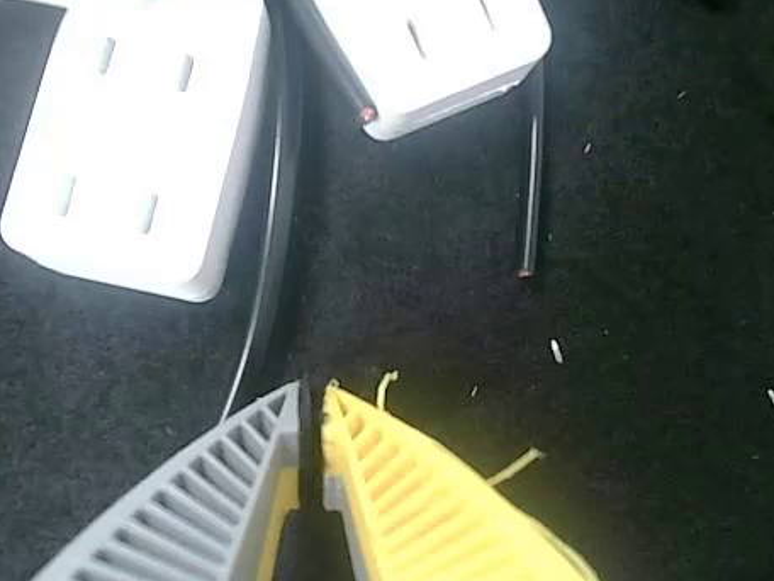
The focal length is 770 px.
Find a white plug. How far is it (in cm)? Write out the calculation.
Location: (128, 186)
Edges: (40, 84), (256, 139)
Size in pixels = √((256 − 40)² + (139 − 84)²) = 223 px
Actual size ≈ 3.8 cm
Depth = focal length × actual size / size in pixels = 770 × 3.8 / 223 = 13.1 cm
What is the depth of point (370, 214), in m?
0.160
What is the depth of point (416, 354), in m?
0.157
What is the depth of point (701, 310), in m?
0.160
